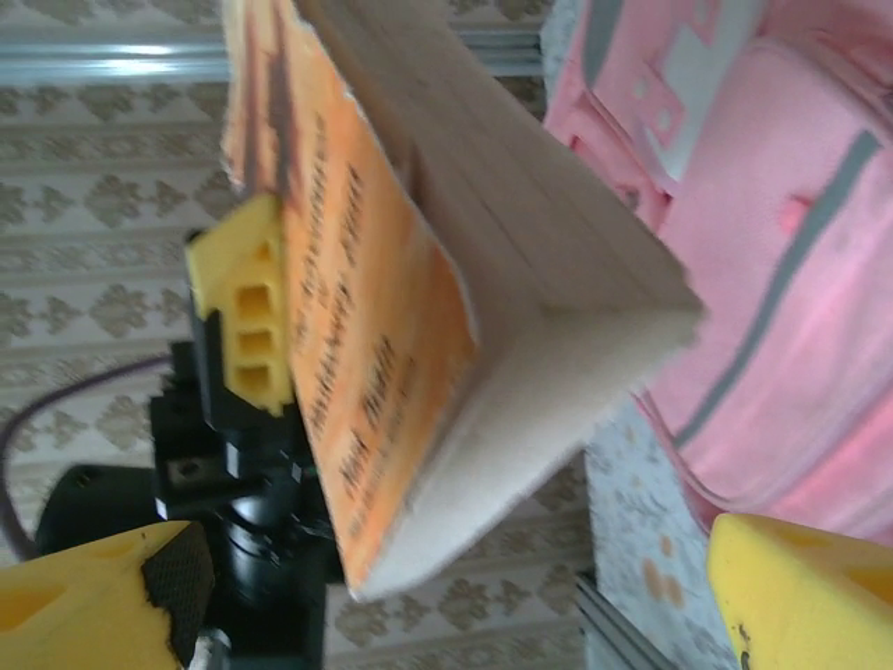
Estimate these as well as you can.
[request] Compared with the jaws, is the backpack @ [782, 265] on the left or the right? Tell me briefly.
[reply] From what I can see, right.
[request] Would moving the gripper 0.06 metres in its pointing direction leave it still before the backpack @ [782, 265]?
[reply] yes
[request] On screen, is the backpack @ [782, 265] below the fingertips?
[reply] No.
